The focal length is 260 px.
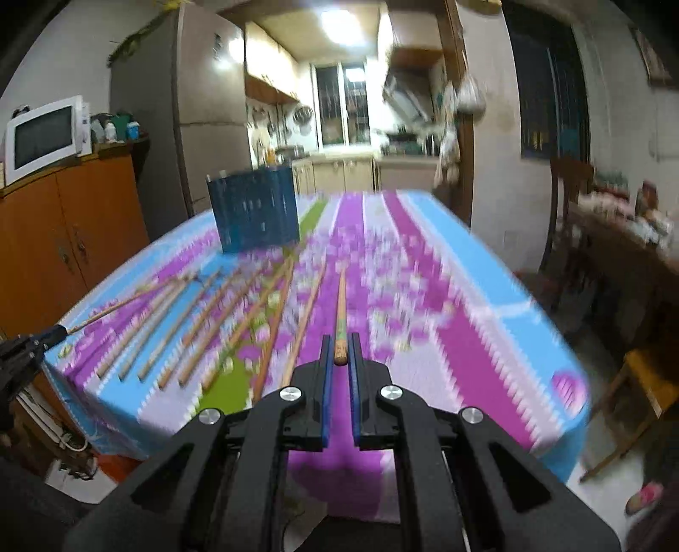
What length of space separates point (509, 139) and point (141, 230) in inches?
81.41

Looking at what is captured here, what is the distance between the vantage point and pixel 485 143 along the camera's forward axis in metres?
1.230

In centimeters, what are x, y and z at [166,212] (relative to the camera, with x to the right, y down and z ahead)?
(-80.2, -31.4, 96.8)

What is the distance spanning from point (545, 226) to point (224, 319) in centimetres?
202.0

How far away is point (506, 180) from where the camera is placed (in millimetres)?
1321

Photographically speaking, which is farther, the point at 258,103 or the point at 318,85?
the point at 318,85

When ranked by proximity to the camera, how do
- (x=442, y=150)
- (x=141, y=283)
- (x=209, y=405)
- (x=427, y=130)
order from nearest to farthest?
(x=209, y=405), (x=141, y=283), (x=442, y=150), (x=427, y=130)

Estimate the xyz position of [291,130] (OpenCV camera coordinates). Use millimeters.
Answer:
(-701, -2131, 3217)

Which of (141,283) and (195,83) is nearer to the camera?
(141,283)

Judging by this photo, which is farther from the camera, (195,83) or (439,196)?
(439,196)

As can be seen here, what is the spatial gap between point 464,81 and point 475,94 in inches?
3.95

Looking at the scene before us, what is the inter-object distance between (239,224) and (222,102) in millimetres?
1078

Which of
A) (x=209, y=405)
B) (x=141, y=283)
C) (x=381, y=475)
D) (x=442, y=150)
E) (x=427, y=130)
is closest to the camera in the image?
(x=381, y=475)

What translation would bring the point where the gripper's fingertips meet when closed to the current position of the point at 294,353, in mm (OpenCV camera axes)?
(-42, 27, 89)

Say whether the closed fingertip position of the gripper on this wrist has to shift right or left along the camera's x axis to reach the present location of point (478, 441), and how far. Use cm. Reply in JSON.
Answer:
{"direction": "right", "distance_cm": 3.7}

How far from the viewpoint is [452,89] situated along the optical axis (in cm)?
119.4

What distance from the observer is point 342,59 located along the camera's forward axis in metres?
2.658

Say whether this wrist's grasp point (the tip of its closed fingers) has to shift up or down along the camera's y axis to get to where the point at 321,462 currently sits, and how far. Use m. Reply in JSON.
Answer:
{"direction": "down", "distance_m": 0.076}

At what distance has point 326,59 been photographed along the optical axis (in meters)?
2.674

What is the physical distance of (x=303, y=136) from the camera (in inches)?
128.41

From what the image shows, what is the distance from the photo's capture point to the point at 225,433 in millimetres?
63

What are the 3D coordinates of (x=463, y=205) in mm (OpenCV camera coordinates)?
(797, -489, 1521)

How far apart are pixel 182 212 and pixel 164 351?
972 mm

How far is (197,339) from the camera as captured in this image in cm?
24.0

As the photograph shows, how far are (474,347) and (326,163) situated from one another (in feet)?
10.745

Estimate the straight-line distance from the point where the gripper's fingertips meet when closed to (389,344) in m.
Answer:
0.103

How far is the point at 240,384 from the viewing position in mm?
191
